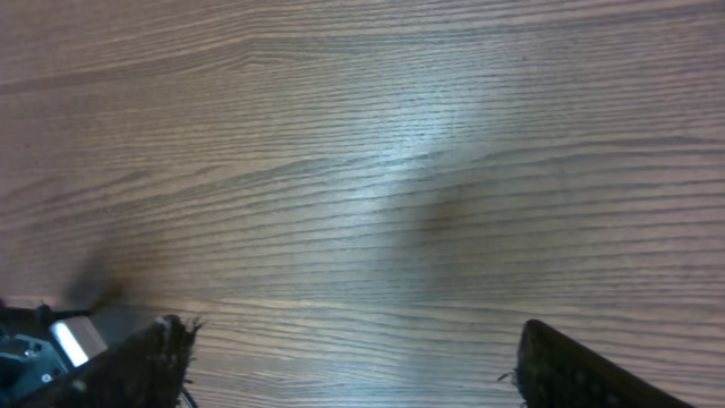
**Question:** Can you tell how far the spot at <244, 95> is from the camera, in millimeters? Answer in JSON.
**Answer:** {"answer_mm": 306}

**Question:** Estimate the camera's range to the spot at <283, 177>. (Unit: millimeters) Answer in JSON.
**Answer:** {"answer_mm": 307}

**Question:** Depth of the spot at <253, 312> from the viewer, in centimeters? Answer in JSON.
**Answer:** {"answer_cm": 32.5}

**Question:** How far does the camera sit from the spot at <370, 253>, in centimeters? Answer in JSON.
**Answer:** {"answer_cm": 29.9}

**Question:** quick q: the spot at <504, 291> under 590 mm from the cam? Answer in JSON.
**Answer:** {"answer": true}

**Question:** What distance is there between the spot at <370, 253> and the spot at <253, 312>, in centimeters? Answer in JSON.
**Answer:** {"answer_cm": 12.1}

